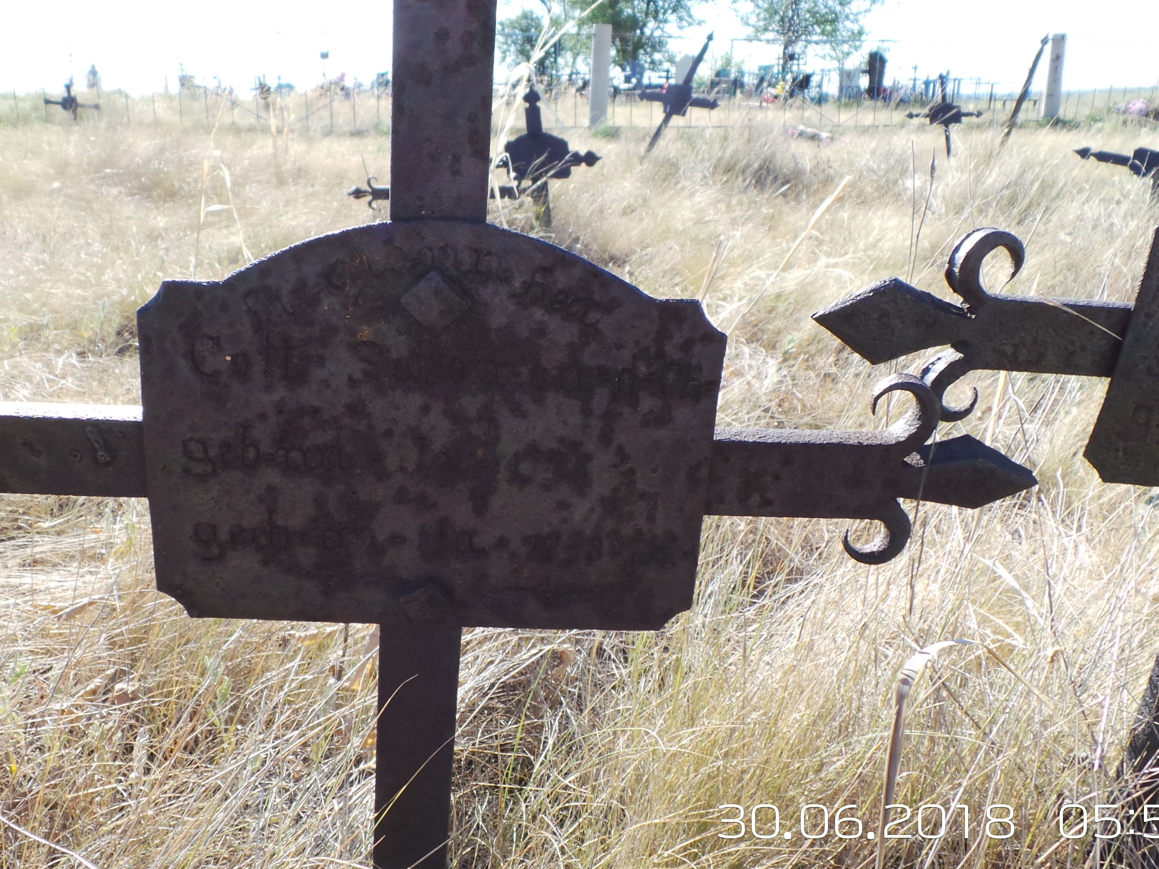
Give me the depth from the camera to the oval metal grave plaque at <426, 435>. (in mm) 736 millimeters.
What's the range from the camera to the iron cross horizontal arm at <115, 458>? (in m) Maybe 0.754 meters.
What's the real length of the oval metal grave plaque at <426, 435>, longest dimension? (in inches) I'd guess 14.9 inches.
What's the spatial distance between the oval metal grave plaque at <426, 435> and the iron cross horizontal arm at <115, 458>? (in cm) approx 21.7 centimeters
